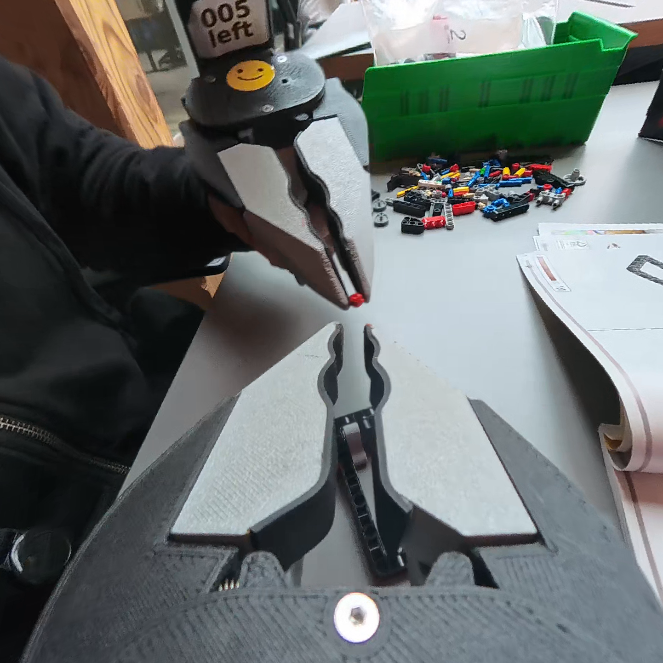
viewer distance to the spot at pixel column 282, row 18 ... 2.690 metres.
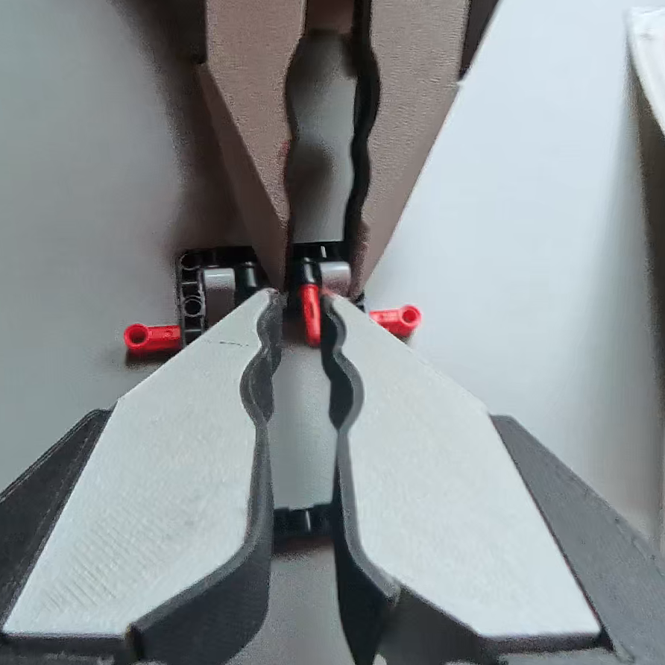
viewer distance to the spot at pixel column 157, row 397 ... 0.097 metres.
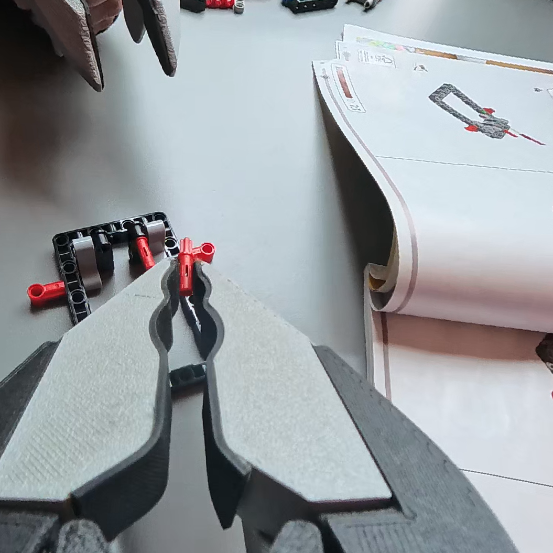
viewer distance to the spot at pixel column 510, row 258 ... 0.194 metres.
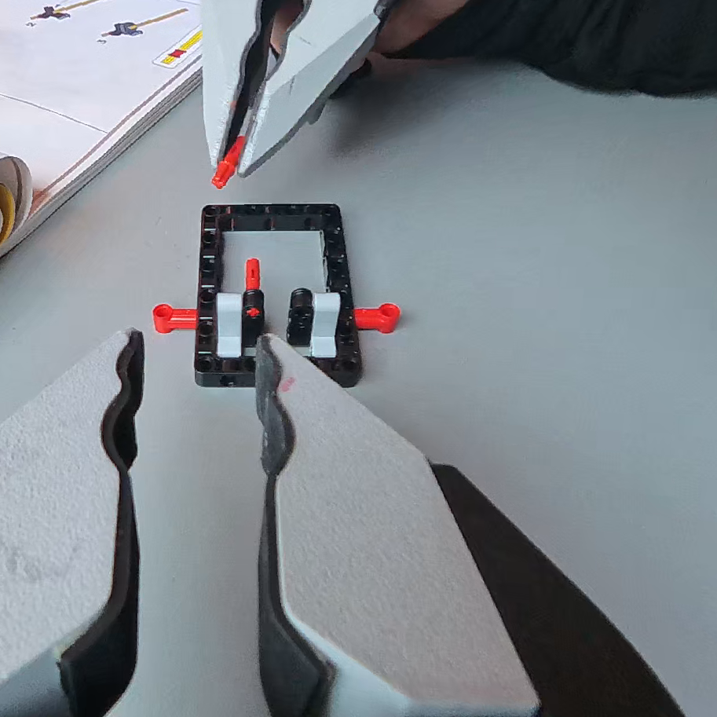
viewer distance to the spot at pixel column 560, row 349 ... 0.245 metres.
